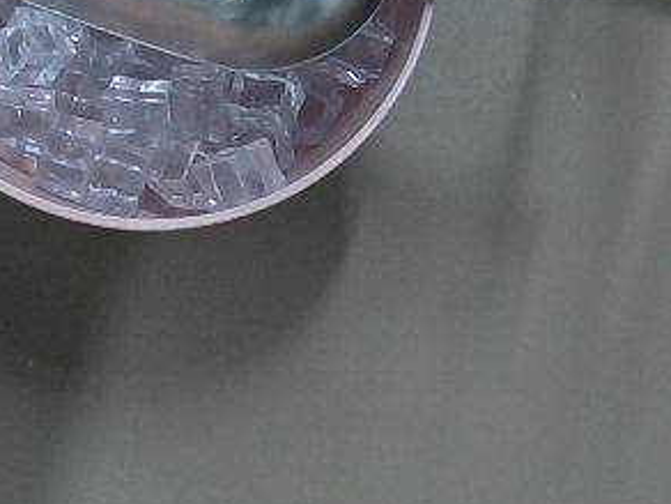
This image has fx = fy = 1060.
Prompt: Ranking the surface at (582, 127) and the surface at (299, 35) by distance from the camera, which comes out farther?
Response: The surface at (582, 127)

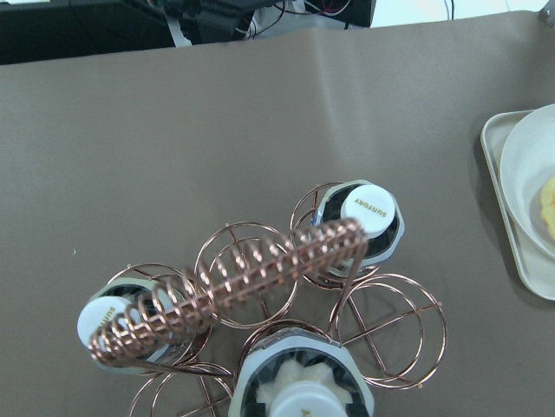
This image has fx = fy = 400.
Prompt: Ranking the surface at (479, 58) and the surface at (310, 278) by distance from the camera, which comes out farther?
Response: The surface at (479, 58)

